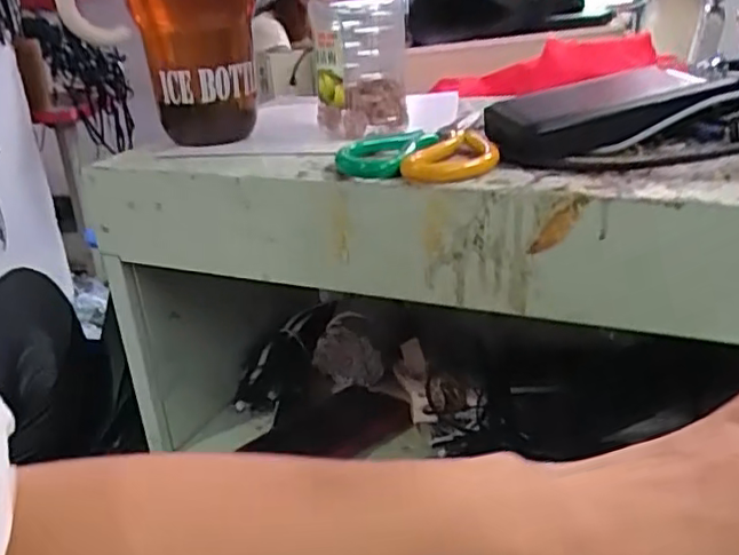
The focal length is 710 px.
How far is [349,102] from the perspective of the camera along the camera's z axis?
59.8 centimetres

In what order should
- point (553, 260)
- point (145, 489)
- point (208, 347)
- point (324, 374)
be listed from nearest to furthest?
point (145, 489) → point (553, 260) → point (208, 347) → point (324, 374)

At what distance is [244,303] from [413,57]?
856mm

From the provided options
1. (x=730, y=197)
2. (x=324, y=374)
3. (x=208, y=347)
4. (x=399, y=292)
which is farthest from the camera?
(x=324, y=374)

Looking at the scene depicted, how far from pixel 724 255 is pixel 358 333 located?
1.317ft

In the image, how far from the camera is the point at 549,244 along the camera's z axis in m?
0.41

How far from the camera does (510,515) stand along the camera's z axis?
23.3 centimetres

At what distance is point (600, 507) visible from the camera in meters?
0.23

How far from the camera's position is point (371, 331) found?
0.71 m

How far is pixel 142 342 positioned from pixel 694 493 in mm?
506

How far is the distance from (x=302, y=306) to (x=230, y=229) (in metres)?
0.28

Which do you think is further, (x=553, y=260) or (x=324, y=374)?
(x=324, y=374)

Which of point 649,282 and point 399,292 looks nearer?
point 649,282

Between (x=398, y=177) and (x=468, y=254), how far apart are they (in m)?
0.07

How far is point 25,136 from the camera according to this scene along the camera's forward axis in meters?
2.31

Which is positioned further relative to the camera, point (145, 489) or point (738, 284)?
point (738, 284)

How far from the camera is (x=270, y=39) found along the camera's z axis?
246.6 cm

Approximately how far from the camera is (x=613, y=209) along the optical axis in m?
0.38

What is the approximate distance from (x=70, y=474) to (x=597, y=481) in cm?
19.7

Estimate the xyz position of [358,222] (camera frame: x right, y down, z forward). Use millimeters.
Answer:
(-7, -35, 454)

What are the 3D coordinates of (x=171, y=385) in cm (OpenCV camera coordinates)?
(-18.7, 10.1, 65.9)

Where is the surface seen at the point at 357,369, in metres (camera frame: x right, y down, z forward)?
(-0.013, 0.096, 0.736)

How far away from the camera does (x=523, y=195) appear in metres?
0.41
